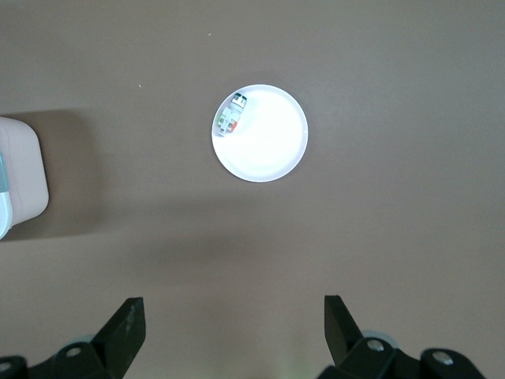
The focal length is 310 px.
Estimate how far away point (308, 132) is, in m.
0.597
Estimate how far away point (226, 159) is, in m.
0.601
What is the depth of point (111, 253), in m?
0.641
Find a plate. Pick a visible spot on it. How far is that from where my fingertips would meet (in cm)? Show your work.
Where the fingertips would meet: pixel (234, 302), depth ≈ 16.4 cm
Plate: pixel (265, 146), depth ≈ 60.2 cm
Forward = object depth − fingertip depth = 60.2 − 16.4 = 43.8 cm
Right of the fingertips ≈ 3.3 cm
Down from the fingertips ≈ -14.7 cm
Straight-line distance = √(forward² + right² + down²) = √(43.8² + 3.3² + (-14.7)²) = 46.3 cm
